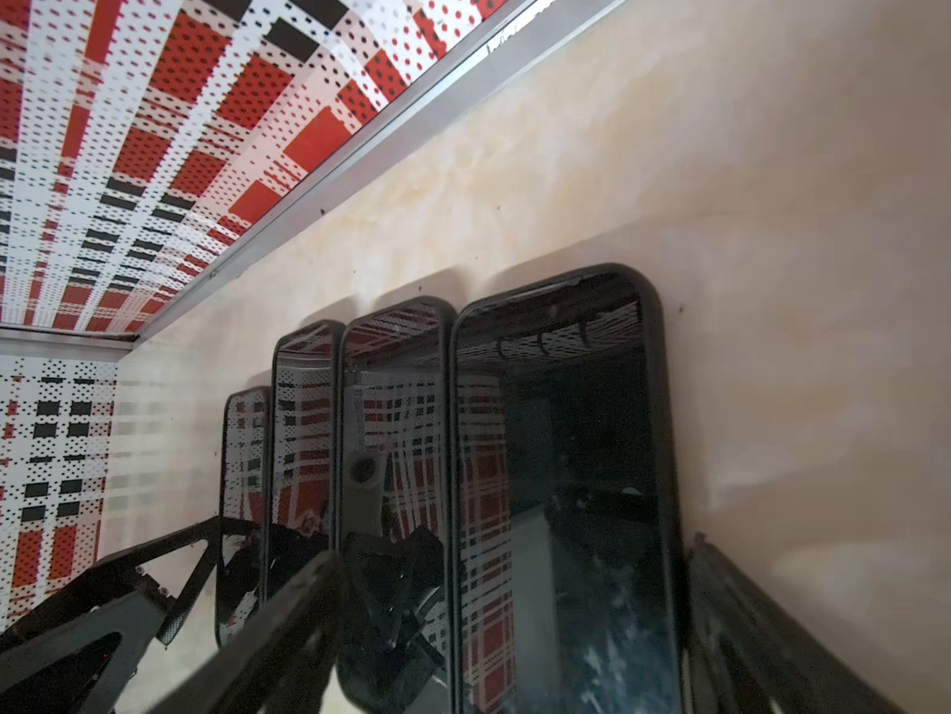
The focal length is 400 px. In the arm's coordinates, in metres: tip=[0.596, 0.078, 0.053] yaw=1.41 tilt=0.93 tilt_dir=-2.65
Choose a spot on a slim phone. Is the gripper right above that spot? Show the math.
Slim phone: pixel (248, 404)
Going straight down, the gripper lands at: (562, 562)
Gap right in the picture ≈ -0.230 m
Gap up in the picture ≈ 0.056 m
Picture right, in the arm's axes = (cos(yaw), sin(yaw)) = (cos(1.41), sin(1.41)) = (0.160, 0.987)
Picture up, in the arm's axes = (-sin(yaw), cos(yaw)) = (-0.987, 0.160)
Move = gap right × picture right + gap up × picture up = -0.230 × (0.160, 0.987) + 0.056 × (-0.987, 0.160) = (-0.092, -0.218) m
New position = tip + move = (0.596, 0.078) + (-0.092, -0.218) = (0.504, -0.140) m
Length of the move = √((-0.092)² + (-0.218)²) = 0.237 m
Lined up (within 0.02 m)? 0.237 ≥ 0.02, so no
